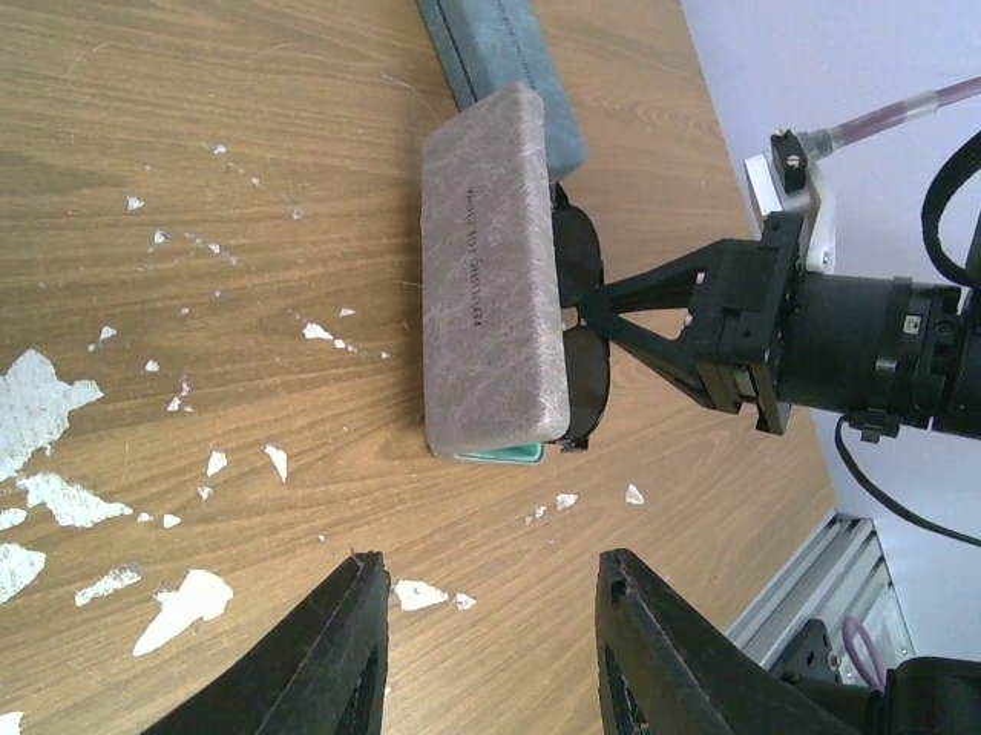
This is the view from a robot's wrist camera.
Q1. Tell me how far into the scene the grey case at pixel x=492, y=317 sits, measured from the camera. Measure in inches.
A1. Roughly 9.7 inches from the viewpoint.

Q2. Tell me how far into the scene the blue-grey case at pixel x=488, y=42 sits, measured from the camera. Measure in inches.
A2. Roughly 13.2 inches from the viewpoint.

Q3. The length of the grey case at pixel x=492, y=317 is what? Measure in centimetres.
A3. Maybe 16.8 centimetres.

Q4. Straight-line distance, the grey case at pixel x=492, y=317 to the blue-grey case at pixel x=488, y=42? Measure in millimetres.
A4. Roughly 185 millimetres.

